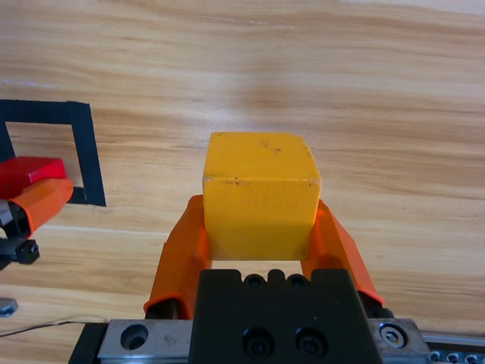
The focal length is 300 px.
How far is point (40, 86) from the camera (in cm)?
25.0
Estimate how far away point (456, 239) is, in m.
0.295
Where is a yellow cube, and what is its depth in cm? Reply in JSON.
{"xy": [261, 176], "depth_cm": 10.7}
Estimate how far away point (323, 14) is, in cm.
21.6
